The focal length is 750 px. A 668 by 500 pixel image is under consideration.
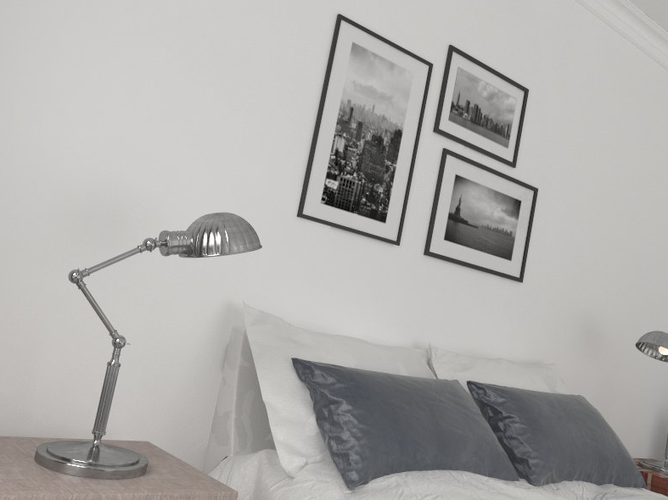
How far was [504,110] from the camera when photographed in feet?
11.8

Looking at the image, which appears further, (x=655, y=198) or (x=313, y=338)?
(x=655, y=198)

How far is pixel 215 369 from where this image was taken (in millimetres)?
2671

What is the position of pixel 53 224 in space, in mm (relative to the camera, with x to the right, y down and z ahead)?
(-838, -78, 2289)

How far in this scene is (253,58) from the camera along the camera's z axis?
269cm

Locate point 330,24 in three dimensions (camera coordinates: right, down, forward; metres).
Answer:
(-0.01, -0.87, 2.90)

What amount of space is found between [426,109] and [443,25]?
0.39m

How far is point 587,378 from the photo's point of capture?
4189 millimetres

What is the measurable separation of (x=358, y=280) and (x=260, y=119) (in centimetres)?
78

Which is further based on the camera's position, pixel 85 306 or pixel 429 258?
pixel 429 258

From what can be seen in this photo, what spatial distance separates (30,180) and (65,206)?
0.42 feet

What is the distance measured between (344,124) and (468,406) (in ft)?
3.87

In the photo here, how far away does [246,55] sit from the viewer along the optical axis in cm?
267

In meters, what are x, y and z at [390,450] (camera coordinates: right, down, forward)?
(0.17, 0.61, 2.28)

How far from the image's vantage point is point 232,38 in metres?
2.63

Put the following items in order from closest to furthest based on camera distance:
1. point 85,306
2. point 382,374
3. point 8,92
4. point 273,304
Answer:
1. point 8,92
2. point 85,306
3. point 382,374
4. point 273,304

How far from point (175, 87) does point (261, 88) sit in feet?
1.11

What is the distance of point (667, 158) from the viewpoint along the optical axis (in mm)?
4631

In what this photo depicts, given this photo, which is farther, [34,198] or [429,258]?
[429,258]

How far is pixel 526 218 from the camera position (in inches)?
147

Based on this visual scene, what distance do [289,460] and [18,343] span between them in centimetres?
87

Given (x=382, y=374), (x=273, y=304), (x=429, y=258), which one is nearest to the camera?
(x=382, y=374)

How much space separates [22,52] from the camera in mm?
2203
